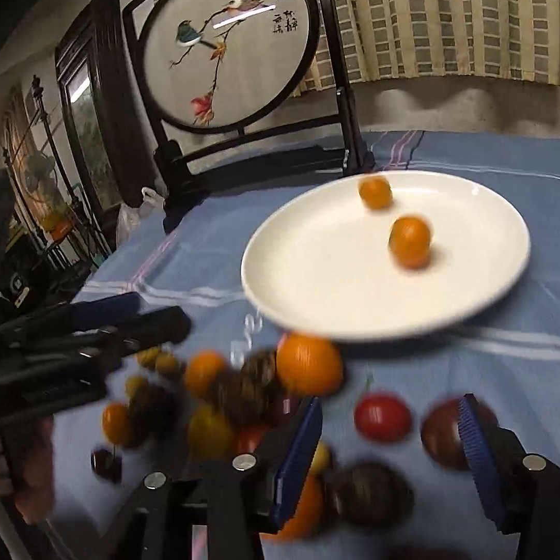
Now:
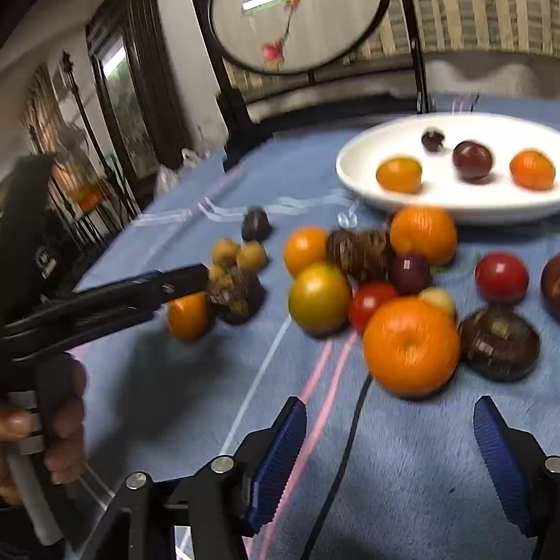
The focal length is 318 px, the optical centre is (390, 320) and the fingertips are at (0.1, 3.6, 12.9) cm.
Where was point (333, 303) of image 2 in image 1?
[218, 446]
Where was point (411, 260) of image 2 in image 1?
[292, 400]
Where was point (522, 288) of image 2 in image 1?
[400, 433]
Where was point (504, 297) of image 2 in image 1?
[381, 442]
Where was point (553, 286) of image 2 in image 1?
[429, 436]
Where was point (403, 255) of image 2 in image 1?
[287, 390]
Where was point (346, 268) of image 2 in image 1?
[227, 413]
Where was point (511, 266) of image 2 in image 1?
[390, 410]
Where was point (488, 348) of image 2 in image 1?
[348, 511]
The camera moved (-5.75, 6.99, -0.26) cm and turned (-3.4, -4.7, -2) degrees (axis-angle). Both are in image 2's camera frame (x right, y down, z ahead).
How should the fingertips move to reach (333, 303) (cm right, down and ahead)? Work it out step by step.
Same point in image 1: (218, 446)
Lens distortion: too large to triangulate
Estimated depth ≈ 17.1 cm
Right of the camera = (x - centre x) · depth / focal length = (333 - 390) · 17.1 / 318 = -3.1 cm
Down from the camera = (y - centre y) · depth / focal length = (303 - 320) · 17.1 / 318 = -0.9 cm
From the fingertips = (right, down, depth) - fingertips = (-3.1, -0.9, 17.1) - (0.1, 3.6, 12.9) = (-3.2, -4.5, 4.2) cm
Between the fingers? no
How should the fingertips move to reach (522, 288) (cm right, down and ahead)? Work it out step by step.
Same point in image 1: (400, 433)
Lens distortion: small
With the camera's turn undone = (400, 433) rotated by (3.4, 4.7, 2) degrees = (422, 413)
Shift in y = 413 - 288 = 125 px
Pixels from centre = 413 - 320 = 93 px
Depth = (focal length · move down - pixels from centre · move ahead) / shift = (318 · 6.99 - 93 · (-0.26)) / 125 = (2222.82 - (-24.18)) / 125 = 2247 / 125 = 18.0 cm
Right of the camera ≈ 7.9 cm
Down from the camera ≈ -1.9 cm
From the fingertips = (right, down, depth) - fingertips = (7.9, -1.9, 18.0) - (0.1, 3.6, 12.9) = (7.8, -5.5, 5.1) cm
Between the fingers? no
